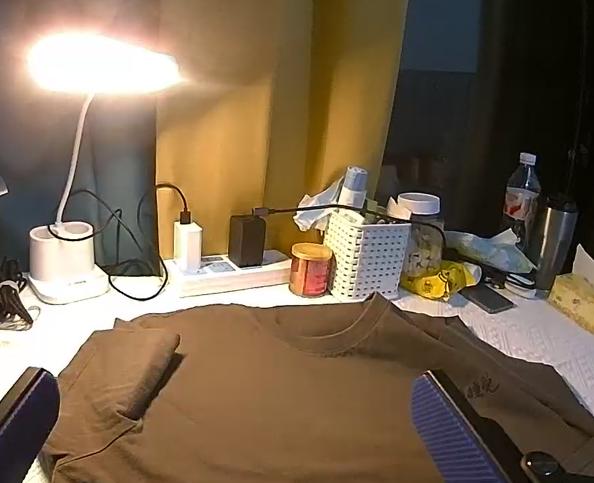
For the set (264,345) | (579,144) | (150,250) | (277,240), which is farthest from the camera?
(579,144)

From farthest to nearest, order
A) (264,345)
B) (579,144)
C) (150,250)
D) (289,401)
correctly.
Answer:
(579,144), (150,250), (264,345), (289,401)

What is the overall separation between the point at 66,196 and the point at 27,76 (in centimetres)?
16.7

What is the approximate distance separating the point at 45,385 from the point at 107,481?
0.191m

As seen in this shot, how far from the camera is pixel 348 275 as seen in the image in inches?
21.84

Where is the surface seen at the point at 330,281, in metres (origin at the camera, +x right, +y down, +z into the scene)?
(0.048, 0.056, 0.590)

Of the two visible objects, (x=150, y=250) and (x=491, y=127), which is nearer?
(x=150, y=250)

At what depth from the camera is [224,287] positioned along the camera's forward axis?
550 millimetres

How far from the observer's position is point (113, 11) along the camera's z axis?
39.9cm

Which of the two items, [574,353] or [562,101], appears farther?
[562,101]

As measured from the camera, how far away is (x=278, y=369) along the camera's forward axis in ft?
1.317

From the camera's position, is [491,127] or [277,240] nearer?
[277,240]

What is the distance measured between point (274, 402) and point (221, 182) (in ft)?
1.028

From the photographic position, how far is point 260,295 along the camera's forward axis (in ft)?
1.838

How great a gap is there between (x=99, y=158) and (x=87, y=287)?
0.556 ft

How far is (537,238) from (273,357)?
0.543 metres

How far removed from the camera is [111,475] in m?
0.232

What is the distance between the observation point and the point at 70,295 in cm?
45.1

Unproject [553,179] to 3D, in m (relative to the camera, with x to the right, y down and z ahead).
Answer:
(0.789, -0.189, 1.077)

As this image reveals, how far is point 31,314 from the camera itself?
0.405 m

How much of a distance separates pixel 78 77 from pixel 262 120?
25.0 cm

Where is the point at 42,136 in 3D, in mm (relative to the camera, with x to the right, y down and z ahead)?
(-309, -134, 428)

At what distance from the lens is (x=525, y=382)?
1.309 feet
